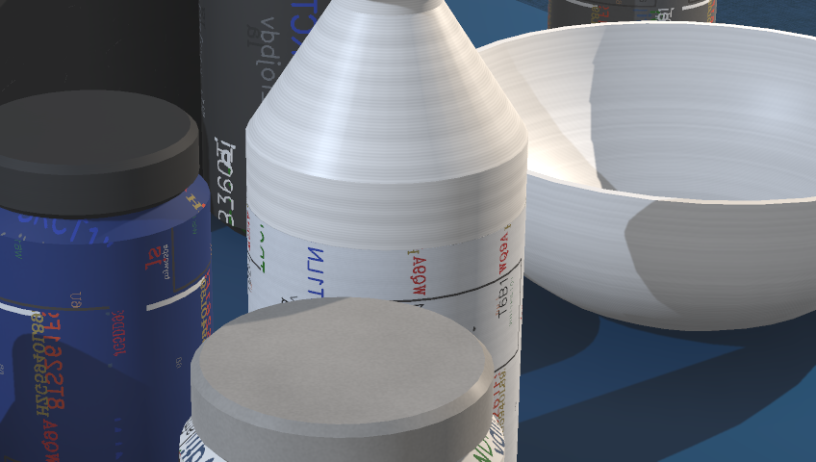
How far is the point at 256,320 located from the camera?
48.3 cm

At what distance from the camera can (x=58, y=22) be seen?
727mm

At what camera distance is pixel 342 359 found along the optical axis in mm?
466

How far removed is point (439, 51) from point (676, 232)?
15.2cm

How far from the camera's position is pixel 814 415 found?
650 mm

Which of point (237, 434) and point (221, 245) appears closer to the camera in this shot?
point (237, 434)

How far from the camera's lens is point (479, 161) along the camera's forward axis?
0.509 metres

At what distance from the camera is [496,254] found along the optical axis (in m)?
0.521

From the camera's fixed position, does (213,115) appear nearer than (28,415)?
No

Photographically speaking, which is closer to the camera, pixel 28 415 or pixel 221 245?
pixel 28 415

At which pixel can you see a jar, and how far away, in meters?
(100,276), 0.564 meters

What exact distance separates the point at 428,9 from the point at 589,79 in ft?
0.930

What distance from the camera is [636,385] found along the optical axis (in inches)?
26.23

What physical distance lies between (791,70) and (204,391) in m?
0.383

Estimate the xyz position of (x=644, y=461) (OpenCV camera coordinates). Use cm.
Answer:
(6.7, 6.6, 62.3)

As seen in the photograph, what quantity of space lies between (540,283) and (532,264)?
0.017m

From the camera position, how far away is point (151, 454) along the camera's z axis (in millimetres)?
590

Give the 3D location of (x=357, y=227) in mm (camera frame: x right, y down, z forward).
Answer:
(-12, -1, 506)
